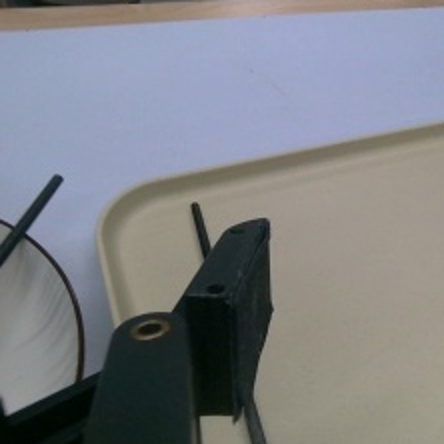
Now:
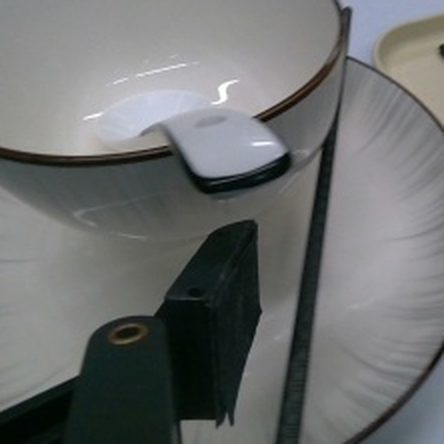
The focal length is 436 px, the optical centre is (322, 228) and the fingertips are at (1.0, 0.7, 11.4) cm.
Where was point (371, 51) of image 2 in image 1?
[97, 217]
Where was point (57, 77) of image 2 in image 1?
out of view
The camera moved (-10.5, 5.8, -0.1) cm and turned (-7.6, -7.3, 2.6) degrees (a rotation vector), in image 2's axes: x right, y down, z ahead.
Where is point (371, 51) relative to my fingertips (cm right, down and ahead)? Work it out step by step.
Same point in image 1: (97, 217)
Lens distortion: small
Corrected for the turn = (97, 217) rotated by (7.6, 7.3, -2.6) degrees = (160, 169)
Shift in x = 160 - 371 = -211 px
Pixels from centre = 160 - 322 = -162 px
Depth = (focal length · move right - pixels from centre · move ahead) / shift = (436 · (-10.5) - (-162) · (-0.1)) / (-211) = (-4578 - 16.2) / (-211) = -4594.2 / (-211) = 21.8 cm
Right of the camera = (x - centre x) · depth / focal length = (371 - 322) · 21.8 / 436 = 2.5 cm
Down from the camera = (y - centre y) · depth / focal length = (51 - 228) · 21.8 / 436 = -8.8 cm
From the fingertips = (right, down, depth) - fingertips = (2.5, -8.8, 21.8) - (1.0, 0.7, 11.4) = (1.5, -9.5, 10.4) cm
Would the fingertips close on that exact spot? no
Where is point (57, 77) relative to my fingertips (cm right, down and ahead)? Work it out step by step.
Same point in image 1: out of view, so can't triangulate
Depth by eye ≈ 15.1 cm
Right of the camera = (x - centre x) · depth / focal length = (57 - 322) · 15.1 / 436 = -9.2 cm
Down from the camera = (y - centre y) · depth / focal length = (77 - 228) · 15.1 / 436 = -5.2 cm
From the fingertips = (right, down, depth) - fingertips = (-9.2, -5.2, 15.1) - (1.0, 0.7, 11.4) = (-10.2, -5.9, 3.7) cm
Would the fingertips close on that exact spot? no
